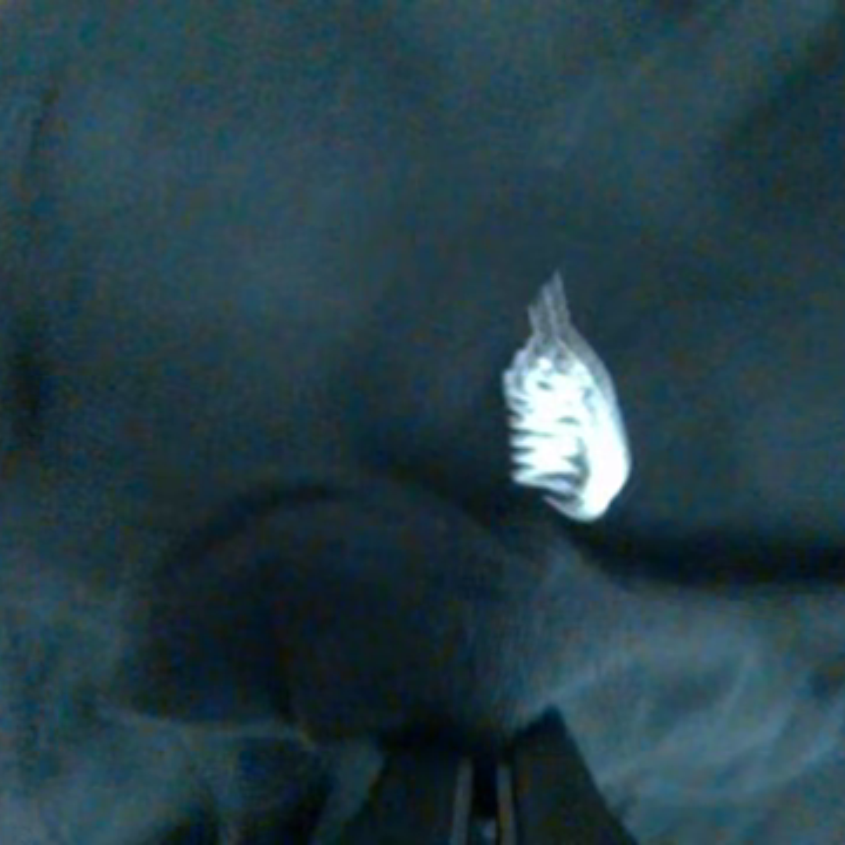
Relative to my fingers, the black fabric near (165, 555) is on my left.
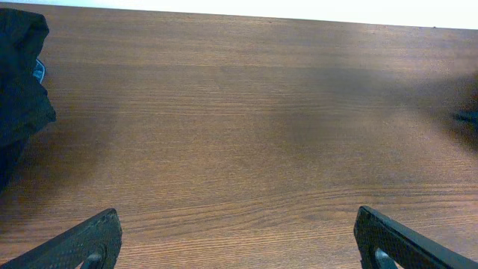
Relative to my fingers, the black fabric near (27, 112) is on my left.
